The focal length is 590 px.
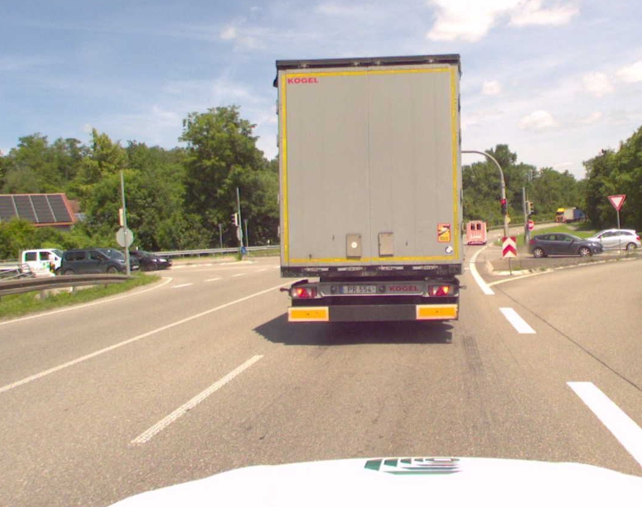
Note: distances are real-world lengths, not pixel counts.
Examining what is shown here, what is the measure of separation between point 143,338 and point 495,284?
1110cm

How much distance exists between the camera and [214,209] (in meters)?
59.4

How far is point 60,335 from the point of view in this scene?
1061 cm

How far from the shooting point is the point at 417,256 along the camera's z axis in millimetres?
7979

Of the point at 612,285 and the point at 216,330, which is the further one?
the point at 612,285

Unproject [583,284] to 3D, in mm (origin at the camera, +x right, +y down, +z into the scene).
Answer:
(7748, 892, 16287)

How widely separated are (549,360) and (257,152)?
54.5 m

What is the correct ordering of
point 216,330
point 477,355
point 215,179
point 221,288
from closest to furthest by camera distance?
point 477,355 < point 216,330 < point 221,288 < point 215,179

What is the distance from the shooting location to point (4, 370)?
25.8 ft

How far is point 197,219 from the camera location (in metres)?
59.1

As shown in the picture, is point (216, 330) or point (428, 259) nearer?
point (428, 259)

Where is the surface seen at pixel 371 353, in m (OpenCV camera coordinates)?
(0.71, 1.28, 7.68)

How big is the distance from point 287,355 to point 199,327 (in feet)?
11.3

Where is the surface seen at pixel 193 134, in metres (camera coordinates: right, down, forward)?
(-11.45, -11.05, 56.95)

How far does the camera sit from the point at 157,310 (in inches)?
556

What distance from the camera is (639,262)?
23589 millimetres

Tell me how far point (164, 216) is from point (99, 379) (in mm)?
51914

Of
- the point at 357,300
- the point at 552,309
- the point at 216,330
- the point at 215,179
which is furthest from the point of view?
the point at 215,179

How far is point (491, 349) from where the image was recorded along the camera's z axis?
299 inches

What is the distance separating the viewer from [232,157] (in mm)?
58386

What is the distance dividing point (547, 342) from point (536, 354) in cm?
89

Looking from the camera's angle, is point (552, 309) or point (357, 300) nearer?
point (357, 300)

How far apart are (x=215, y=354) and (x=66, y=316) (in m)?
6.70
